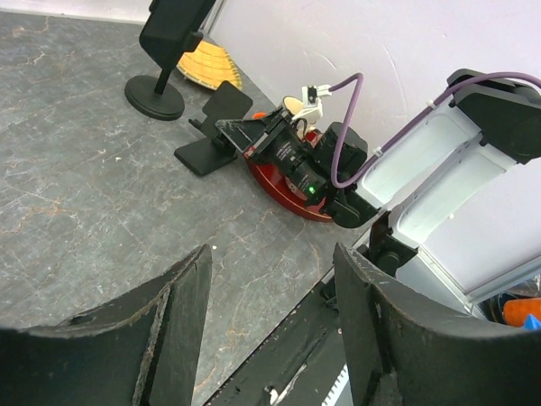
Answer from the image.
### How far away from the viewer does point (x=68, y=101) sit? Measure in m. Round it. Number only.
0.57

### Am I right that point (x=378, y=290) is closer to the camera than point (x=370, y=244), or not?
yep

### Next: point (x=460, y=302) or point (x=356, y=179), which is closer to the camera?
point (x=356, y=179)

